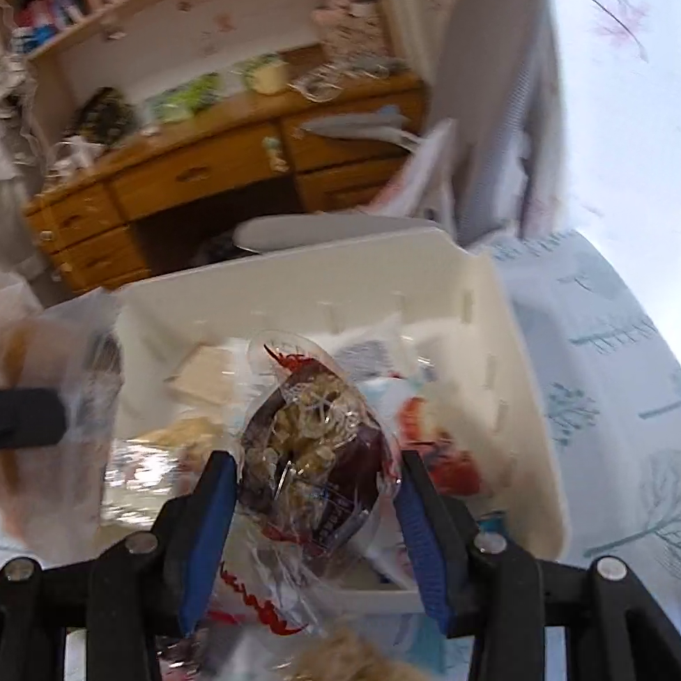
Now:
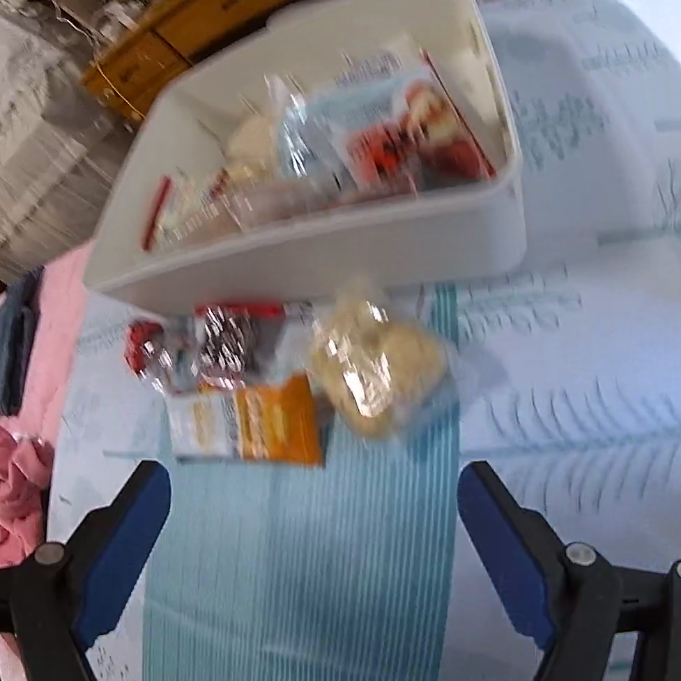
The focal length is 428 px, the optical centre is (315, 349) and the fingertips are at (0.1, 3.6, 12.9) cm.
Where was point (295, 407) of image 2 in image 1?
out of view
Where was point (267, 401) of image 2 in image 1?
out of view
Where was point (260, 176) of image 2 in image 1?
[212, 438]
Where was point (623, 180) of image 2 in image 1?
[610, 482]
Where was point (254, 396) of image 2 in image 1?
out of view
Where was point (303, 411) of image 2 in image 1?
out of view
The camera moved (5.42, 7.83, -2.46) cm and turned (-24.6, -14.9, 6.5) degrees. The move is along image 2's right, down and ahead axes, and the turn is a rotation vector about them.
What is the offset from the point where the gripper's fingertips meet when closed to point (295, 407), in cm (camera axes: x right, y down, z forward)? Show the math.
Same point in image 1: out of view, so can't triangulate
Depth ≈ 24.0 cm
Right of the camera = (x - centre x) * depth / focal length = (295 - 315) * 24.0 / 428 = -1.1 cm
Down from the camera = (y - centre y) * depth / focal length = (407 - 349) * 24.0 / 428 = 3.3 cm
Offset = (right, down, depth) - fingertips = (-1.1, 3.3, 24.0) - (0.1, 3.6, 12.9) = (-1.2, -0.3, 11.1) cm
Between the fingers? no
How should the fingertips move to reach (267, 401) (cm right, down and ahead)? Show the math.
Same point in image 1: out of view, so can't triangulate
Depth ≈ 24.5 cm
Right of the camera = (x - centre x) * depth / focal length = (267 - 315) * 24.5 / 428 = -2.7 cm
Down from the camera = (y - centre y) * depth / focal length = (401 - 349) * 24.5 / 428 = 3.0 cm
Offset = (right, down, depth) - fingertips = (-2.7, 3.0, 24.5) - (0.1, 3.6, 12.9) = (-2.8, -0.6, 11.6) cm
Between the fingers? no
